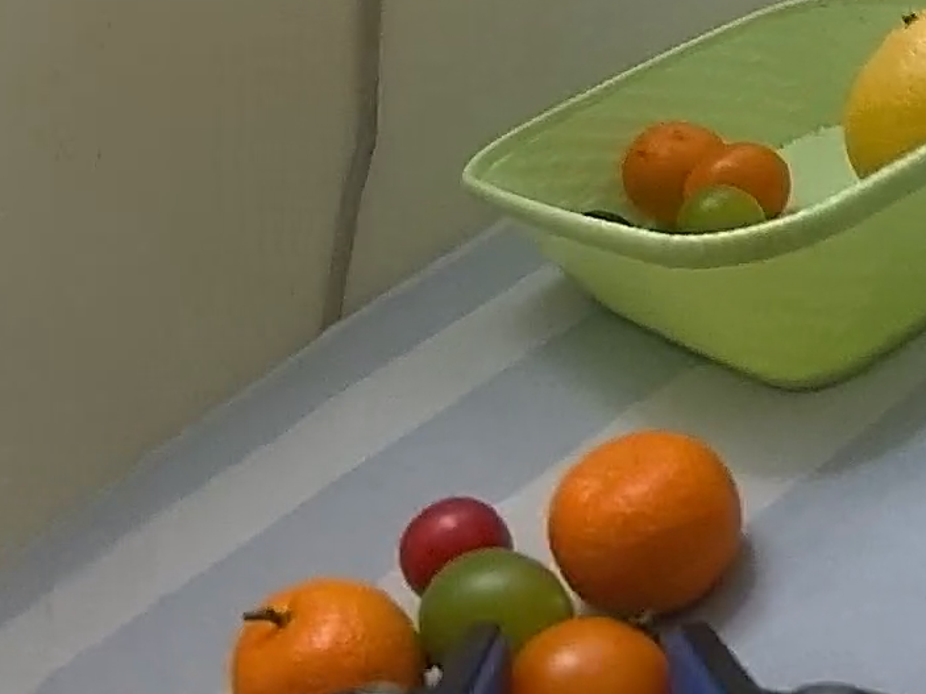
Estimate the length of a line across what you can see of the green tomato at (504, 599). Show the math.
True size ≈ 2.9 cm
Edges: (419, 612), (565, 591)
Size in the image = √((565 − 419)² + (612 − 591)²) = 148 px
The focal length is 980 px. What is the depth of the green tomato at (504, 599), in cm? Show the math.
Depth = focal length × true size ÷ size in the image = 980 × 2.9 ÷ 148 = 19.2 cm
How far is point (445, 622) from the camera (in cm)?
18.4
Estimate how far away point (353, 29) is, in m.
0.386
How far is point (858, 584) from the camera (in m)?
0.189
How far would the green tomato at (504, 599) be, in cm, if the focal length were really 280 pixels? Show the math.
Depth = focal length × true size ÷ size in the image = 280 × 2.9 ÷ 148 = 5.5 cm
